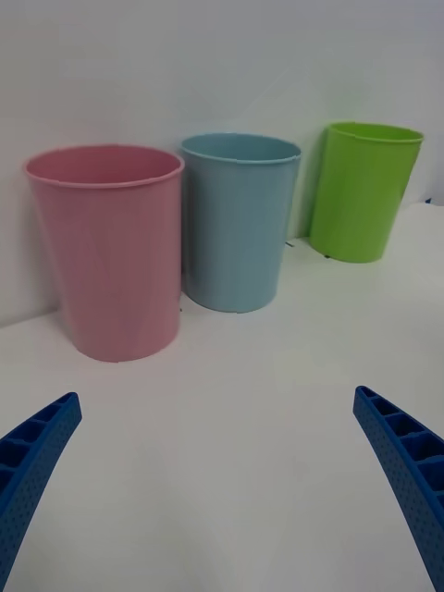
[request] Pixel (311, 111) — depth?
[reply] 62.0cm
[request] From where this photo was taken, how far away is pixel (201, 58)?
[reply] 47.3cm
[request] Which has more distance from the camera: pixel (69, 304) or pixel (28, 335)?
[reply] pixel (28, 335)
[request] What's the range from the camera to pixel (185, 339)?
[reply] 49.2cm
[request] distance from camera to pixel (314, 338)?
[reply] 50.0cm
[request] Can you tell how far pixel (176, 31) is from the camera?
[reply] 44.0cm
